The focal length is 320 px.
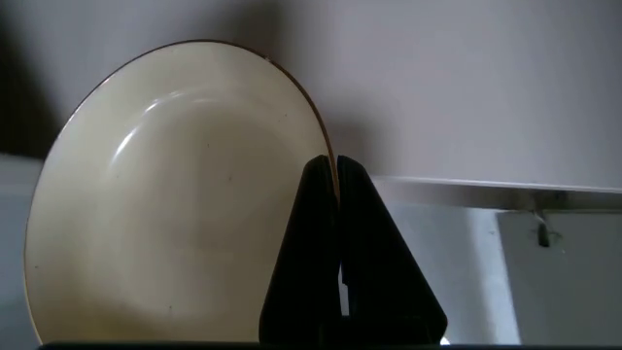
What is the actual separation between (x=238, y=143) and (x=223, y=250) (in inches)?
2.17

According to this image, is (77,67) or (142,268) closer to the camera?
(142,268)

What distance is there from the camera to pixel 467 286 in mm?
546

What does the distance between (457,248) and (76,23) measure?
59.0 centimetres

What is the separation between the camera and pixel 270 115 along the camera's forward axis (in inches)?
6.38

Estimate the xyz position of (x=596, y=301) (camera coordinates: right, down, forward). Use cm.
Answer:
(24.6, 11.0, 27.0)

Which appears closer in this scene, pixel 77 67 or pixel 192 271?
pixel 192 271

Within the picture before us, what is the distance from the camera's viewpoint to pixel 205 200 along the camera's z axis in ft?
0.549

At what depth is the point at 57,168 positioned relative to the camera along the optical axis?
0.160 m

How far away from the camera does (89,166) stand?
169 mm

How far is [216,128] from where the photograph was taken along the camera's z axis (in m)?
0.170

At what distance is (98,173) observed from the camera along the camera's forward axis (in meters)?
0.171

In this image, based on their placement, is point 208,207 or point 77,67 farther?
point 77,67

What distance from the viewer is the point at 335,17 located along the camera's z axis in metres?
0.201

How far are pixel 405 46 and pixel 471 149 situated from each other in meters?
0.073

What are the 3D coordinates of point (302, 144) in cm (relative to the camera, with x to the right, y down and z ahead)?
(-0.3, -1.4, 15.5)

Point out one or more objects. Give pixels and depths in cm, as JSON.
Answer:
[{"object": "small bowl", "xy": [175, 194], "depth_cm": 17.0}]

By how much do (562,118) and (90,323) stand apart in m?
0.261
